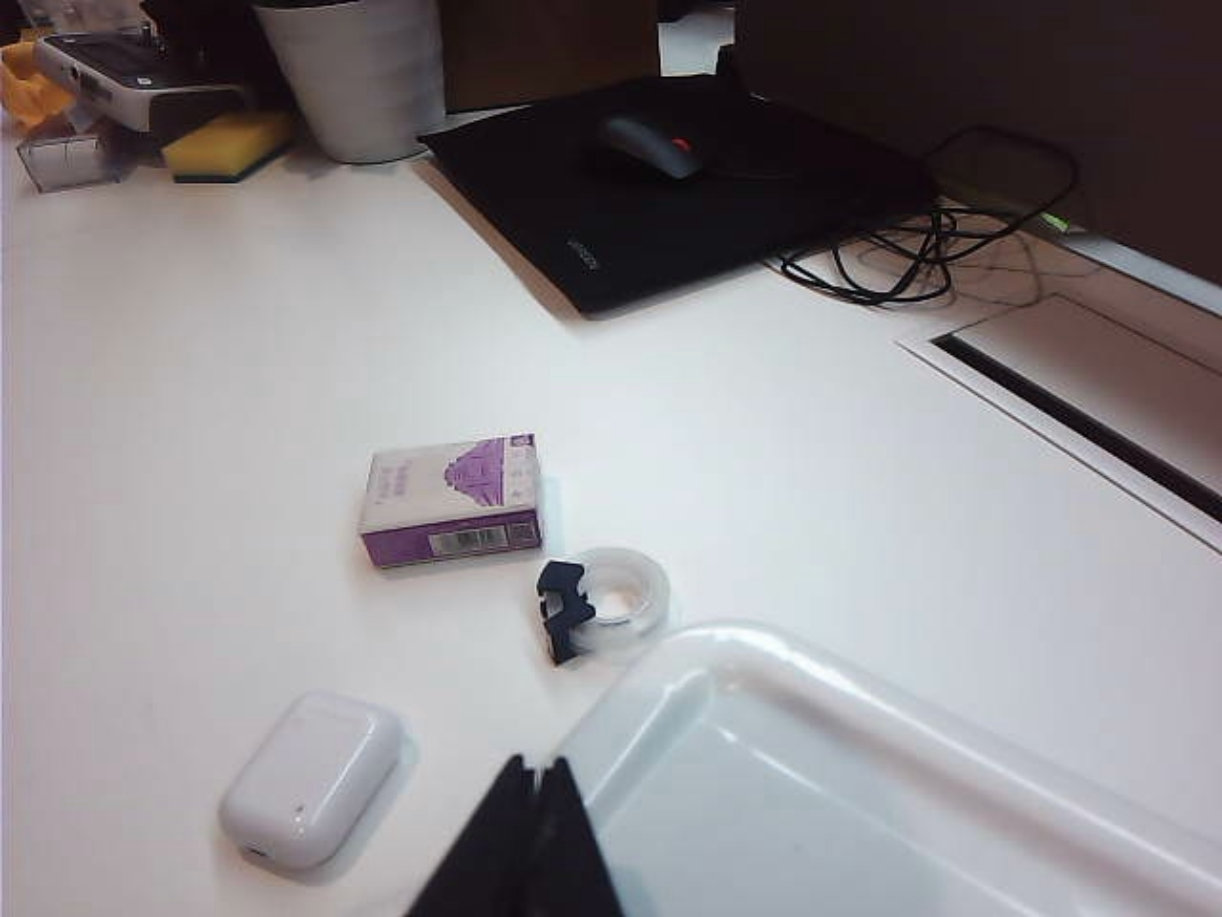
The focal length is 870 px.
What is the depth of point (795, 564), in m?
0.355
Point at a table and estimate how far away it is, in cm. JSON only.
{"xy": [231, 344], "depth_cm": 54.3}
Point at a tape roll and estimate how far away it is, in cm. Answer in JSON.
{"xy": [608, 593], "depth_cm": 34.0}
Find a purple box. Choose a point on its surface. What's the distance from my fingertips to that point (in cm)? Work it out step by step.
Where the fingertips would meet: at (540, 794), depth ~ 9.6 cm
Purple box: at (451, 501), depth ~ 36.3 cm
Forward = object depth - fingertip depth = 36.3 - 9.6 = 26.7 cm
Right of the fingertips ~ -6.2 cm
Down from the fingertips ~ -1.8 cm
Straight-line distance = sqrt(forward**2 + right**2 + down**2) = sqrt(26.7**2 + (-6.2)**2 + (-1.8)**2) = 27.5 cm
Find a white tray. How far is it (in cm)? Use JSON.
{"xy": [858, 803], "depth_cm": 26.7}
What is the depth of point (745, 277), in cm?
54.9
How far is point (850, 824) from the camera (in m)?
0.263
